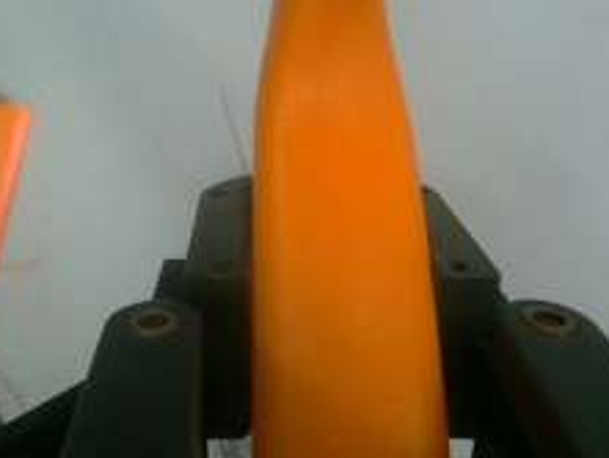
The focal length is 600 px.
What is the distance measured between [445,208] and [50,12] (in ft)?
0.558

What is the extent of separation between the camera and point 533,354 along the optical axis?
0.068 meters

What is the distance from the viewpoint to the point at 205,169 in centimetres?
17.4

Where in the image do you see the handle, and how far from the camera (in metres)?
(340,205), 0.080 metres

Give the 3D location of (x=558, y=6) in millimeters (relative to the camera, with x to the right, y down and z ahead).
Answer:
(79, -69, 189)

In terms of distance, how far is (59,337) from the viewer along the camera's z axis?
0.159 m

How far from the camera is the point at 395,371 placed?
7.2 cm

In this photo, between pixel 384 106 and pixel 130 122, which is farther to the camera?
pixel 130 122

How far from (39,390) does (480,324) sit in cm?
12.1

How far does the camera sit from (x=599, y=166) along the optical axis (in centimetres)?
16.8

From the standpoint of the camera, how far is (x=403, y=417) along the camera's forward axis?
7.0cm

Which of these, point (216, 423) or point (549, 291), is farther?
point (549, 291)

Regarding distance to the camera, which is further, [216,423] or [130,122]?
[130,122]

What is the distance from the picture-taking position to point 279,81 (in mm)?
89

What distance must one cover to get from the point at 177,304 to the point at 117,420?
0.85 inches

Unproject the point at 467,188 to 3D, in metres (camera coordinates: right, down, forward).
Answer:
(0.044, -0.011, 0.167)

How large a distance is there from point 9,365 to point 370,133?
4.88 inches

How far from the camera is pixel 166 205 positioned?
0.171 metres
